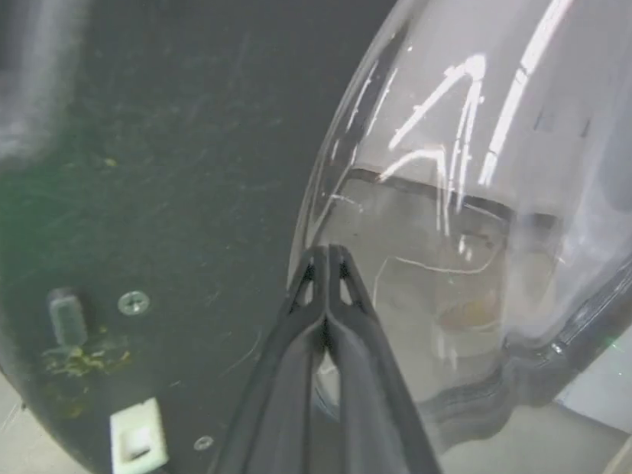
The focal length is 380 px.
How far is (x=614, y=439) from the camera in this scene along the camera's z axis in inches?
20.28

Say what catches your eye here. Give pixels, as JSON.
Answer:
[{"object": "door", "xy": [118, 162]}]

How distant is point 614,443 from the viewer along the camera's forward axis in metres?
0.51

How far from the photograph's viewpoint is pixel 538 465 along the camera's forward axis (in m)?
0.51

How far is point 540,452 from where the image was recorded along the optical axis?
1.718 ft
